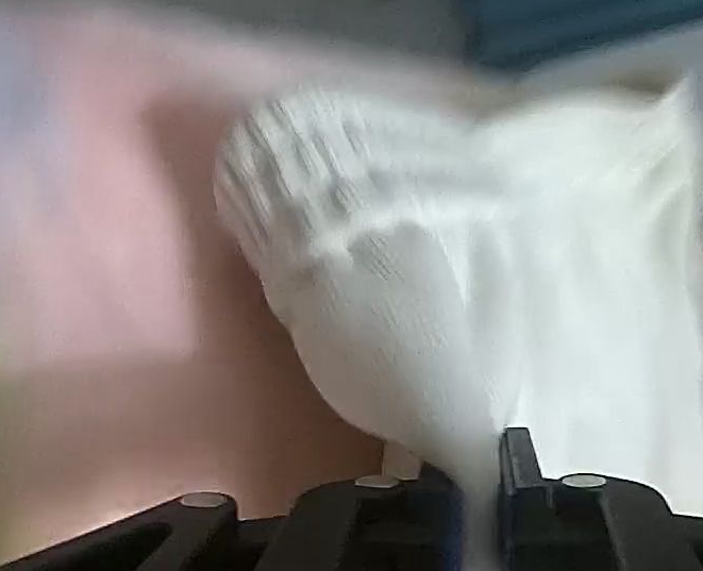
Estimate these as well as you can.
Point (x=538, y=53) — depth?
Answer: About 72.9 in.
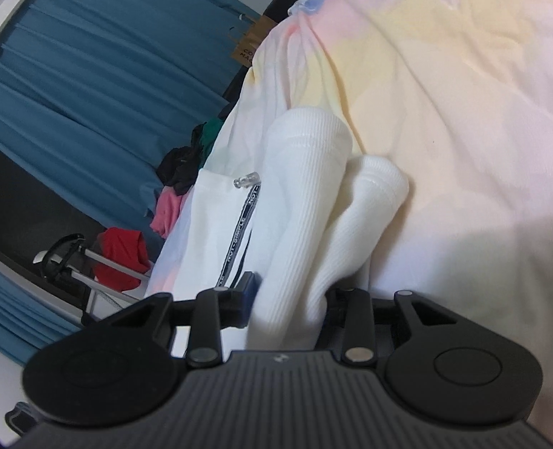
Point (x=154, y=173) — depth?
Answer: About 58.9 in.
